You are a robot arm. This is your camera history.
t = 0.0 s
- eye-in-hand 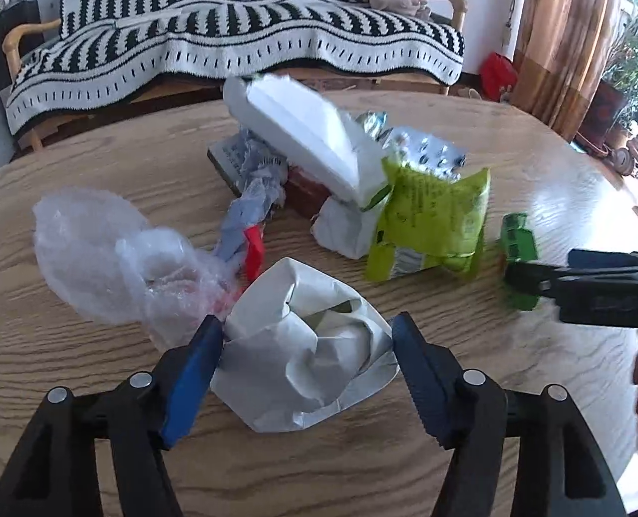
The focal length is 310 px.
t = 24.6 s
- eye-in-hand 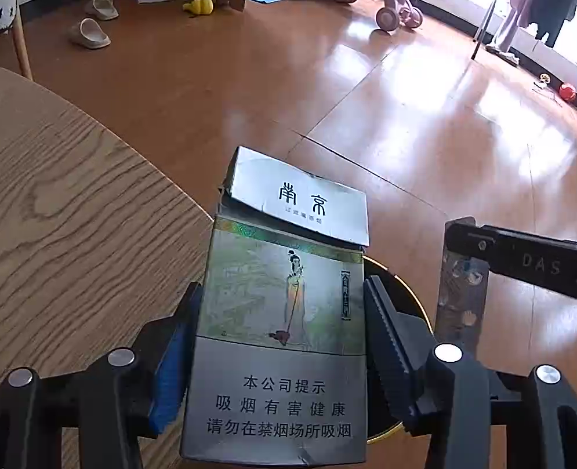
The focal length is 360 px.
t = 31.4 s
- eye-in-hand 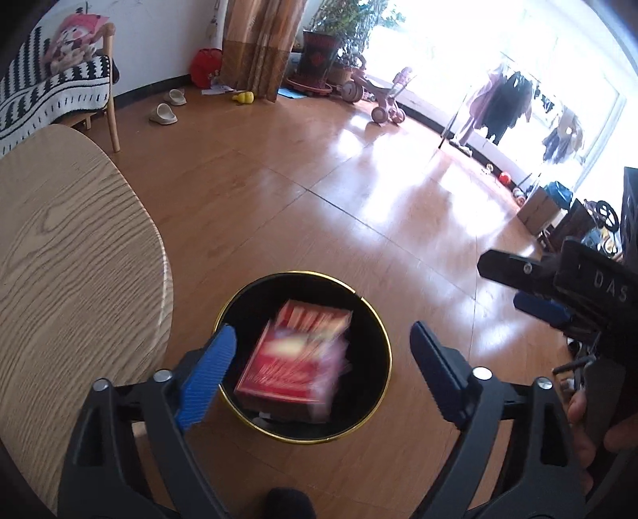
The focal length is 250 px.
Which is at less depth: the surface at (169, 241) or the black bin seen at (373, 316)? It's the black bin seen at (373, 316).
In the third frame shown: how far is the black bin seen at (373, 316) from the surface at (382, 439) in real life Approximately 14.1 inches.
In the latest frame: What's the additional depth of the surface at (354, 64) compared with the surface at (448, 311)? Just about 39.8 inches.
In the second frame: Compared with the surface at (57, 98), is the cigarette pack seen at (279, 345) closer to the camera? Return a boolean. True
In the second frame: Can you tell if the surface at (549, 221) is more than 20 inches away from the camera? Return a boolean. True
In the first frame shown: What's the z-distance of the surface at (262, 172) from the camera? Close to 7.4 inches.
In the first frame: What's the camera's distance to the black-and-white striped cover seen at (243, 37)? 26.7 inches or so.
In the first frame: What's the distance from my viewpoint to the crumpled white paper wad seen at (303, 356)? It's 3.6 inches away.
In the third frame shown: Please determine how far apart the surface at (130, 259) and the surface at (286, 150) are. Close to 42.7 inches.
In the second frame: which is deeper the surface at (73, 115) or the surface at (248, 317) the surface at (73, 115)
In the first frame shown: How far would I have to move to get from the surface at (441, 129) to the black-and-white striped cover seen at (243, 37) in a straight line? It's about 26.5 inches.
